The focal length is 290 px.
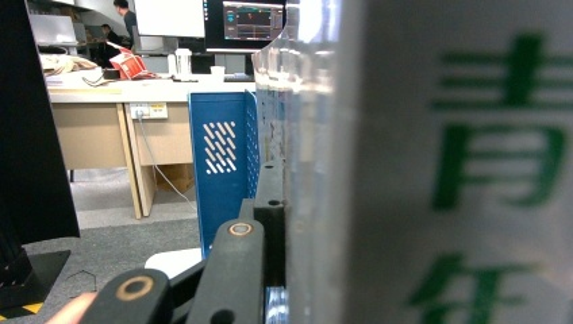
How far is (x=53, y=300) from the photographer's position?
1.138 m

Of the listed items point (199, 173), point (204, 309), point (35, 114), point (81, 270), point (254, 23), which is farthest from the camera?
point (254, 23)

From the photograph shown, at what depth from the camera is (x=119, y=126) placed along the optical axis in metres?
1.442

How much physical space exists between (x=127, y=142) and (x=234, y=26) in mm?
911

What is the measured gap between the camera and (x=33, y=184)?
43.94 inches

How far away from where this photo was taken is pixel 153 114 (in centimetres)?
145.8

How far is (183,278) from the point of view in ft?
0.256

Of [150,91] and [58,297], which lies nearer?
[58,297]

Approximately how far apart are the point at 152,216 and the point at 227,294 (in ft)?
5.968

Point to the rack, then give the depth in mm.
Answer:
(223,168), 483 mm

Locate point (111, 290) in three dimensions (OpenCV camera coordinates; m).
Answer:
(-0.037, 0.028, 0.062)

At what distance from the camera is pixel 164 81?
163.0cm

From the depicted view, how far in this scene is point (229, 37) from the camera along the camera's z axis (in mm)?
1767

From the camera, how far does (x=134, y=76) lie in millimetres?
1614

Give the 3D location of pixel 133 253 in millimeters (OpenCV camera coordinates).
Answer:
(-733, 442, 1405)

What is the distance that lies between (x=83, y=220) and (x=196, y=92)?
5.302 feet

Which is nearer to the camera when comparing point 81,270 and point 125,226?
point 81,270

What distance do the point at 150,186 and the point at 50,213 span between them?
0.595 m
